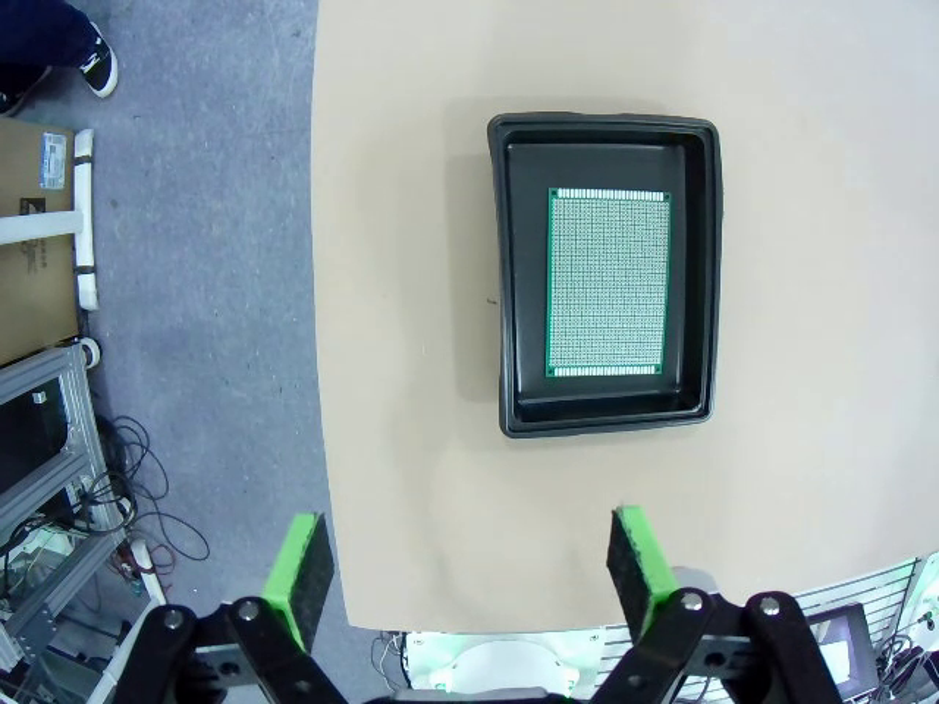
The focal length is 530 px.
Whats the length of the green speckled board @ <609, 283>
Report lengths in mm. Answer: 119 mm.
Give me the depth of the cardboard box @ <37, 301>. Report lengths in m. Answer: 1.018 m.
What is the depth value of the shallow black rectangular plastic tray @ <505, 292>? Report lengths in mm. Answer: 292 mm.
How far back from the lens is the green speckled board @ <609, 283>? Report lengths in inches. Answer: 12.8 in.
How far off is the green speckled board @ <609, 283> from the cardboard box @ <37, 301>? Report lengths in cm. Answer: 137.8 cm.
